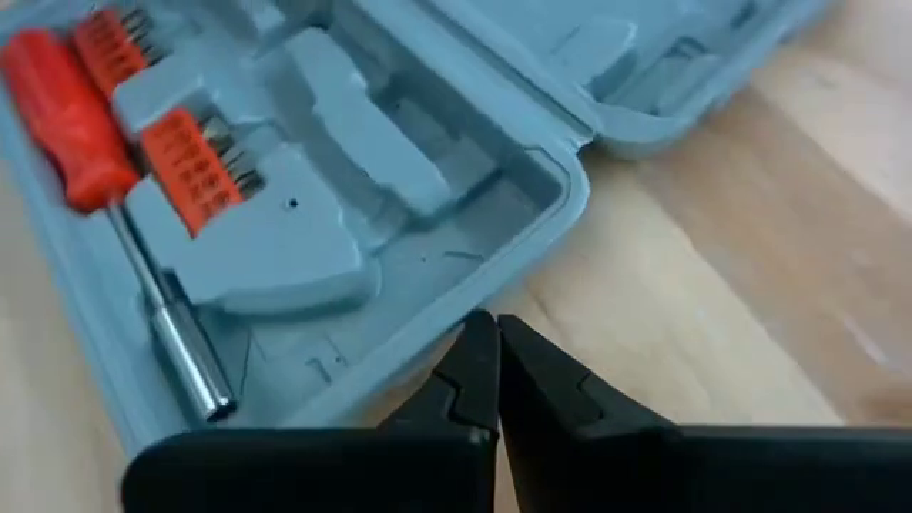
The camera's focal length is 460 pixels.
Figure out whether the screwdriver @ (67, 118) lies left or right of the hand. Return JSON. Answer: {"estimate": "left"}
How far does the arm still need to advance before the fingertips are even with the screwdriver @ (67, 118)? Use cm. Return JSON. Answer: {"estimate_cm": 6.7}
